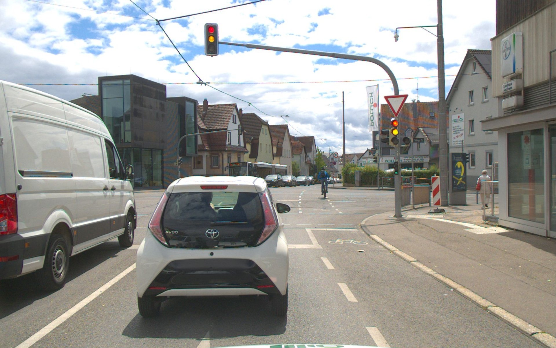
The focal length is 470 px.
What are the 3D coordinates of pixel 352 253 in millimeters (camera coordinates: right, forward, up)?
(1402, 9335, -1553)

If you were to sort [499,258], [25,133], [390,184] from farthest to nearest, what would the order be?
[390,184]
[499,258]
[25,133]

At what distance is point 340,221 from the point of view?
1538 centimetres

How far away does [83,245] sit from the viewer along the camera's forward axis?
7.01m

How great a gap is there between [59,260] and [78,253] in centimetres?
54

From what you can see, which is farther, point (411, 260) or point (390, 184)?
point (390, 184)

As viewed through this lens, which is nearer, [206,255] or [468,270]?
[206,255]

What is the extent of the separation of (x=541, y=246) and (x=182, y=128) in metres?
45.9

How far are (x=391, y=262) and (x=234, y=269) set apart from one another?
441cm

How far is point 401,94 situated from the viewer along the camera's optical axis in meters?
16.5

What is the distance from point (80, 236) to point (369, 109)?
49.4 m

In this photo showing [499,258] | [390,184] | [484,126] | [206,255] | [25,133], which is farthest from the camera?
[390,184]

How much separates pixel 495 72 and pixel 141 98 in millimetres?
36193

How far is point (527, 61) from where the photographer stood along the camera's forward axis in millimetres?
10199

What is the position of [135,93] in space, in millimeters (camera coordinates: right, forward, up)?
(-13116, 41870, 6645)

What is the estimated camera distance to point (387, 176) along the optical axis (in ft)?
151

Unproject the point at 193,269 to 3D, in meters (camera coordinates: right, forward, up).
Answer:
(-0.93, 4.91, -0.99)

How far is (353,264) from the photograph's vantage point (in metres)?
8.02

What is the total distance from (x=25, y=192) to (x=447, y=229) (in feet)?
31.5

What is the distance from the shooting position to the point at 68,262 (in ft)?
21.2

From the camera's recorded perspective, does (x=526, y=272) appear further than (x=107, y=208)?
No

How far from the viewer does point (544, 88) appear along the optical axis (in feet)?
32.1

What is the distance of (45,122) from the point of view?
6.07 metres
